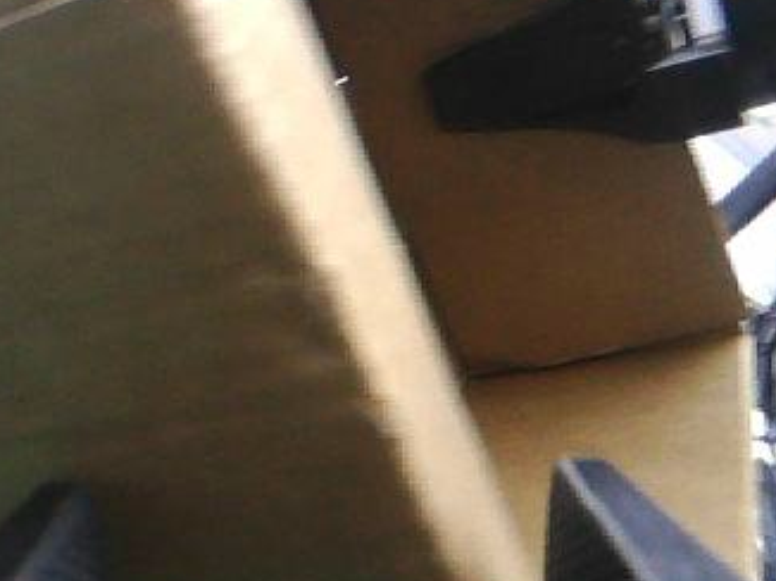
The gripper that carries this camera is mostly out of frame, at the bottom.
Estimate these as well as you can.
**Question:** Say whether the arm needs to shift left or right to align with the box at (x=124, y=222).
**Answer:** left

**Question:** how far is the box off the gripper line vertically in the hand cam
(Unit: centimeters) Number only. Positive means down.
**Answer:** -3.7

